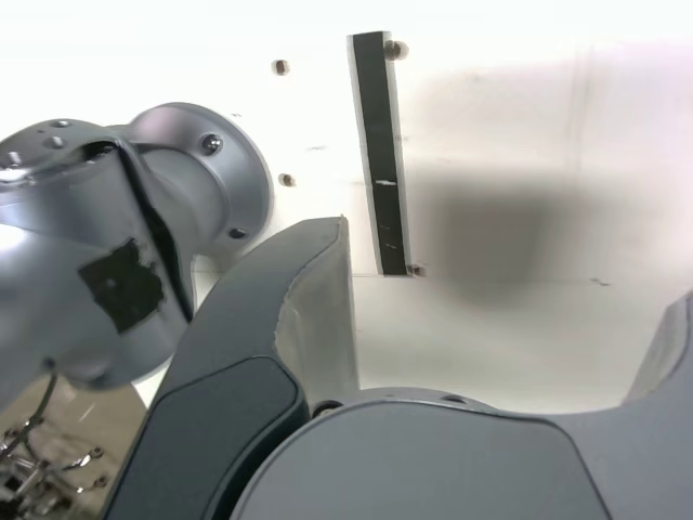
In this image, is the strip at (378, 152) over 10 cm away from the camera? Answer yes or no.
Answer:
yes
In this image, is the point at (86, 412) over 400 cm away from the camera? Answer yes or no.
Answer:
no
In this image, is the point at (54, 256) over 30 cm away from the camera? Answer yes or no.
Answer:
no
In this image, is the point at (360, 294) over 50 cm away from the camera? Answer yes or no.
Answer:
no
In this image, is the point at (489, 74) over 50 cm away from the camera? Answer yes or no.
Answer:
no
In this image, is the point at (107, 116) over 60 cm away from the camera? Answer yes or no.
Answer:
no
